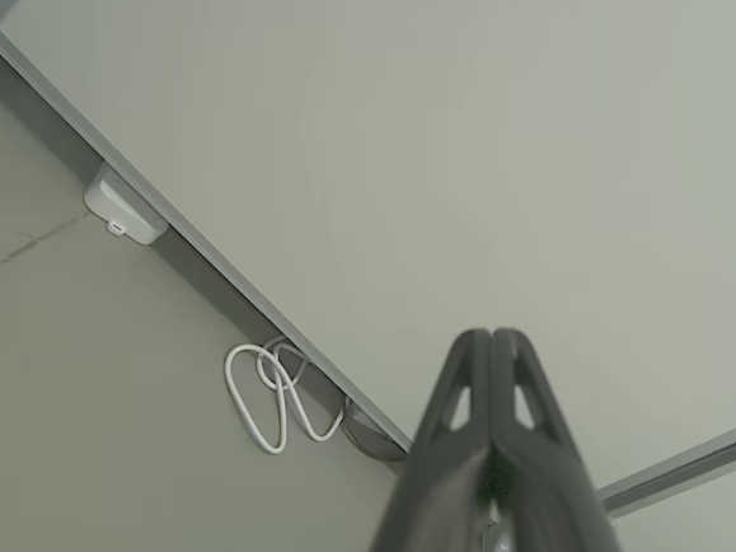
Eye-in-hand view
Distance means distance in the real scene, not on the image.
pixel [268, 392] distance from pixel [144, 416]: 0.190 m
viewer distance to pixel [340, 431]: 0.952 m
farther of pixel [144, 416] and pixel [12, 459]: pixel [144, 416]
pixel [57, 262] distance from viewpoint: 0.763 m
